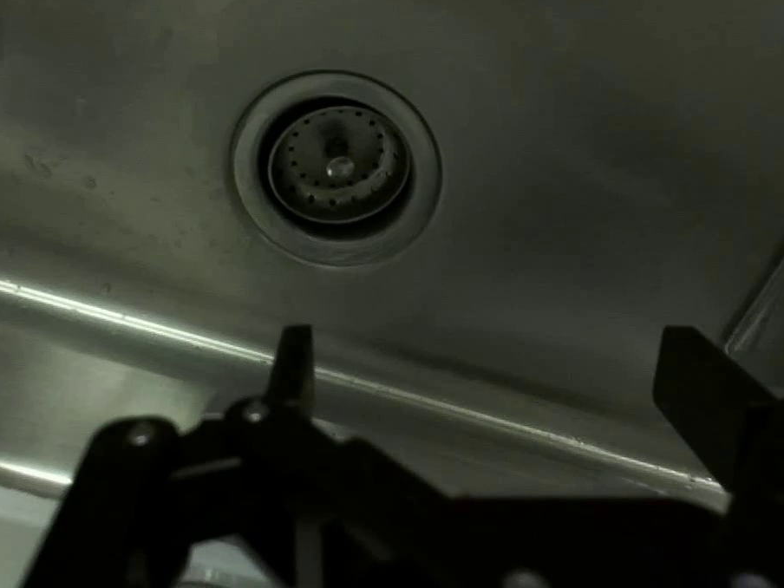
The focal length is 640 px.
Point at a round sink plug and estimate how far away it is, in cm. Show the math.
Pixel: (336, 164)
Opposite edges: (268, 164), (408, 164)
Size in the image = 408 - 268 = 140 px
Actual size ≈ 7.8 cm
Depth = focal length * actual size / size in the image = 640 * 7.8 / 140 = 35.7 cm
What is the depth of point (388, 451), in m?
0.39
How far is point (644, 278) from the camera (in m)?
0.37
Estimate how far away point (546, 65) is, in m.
0.31
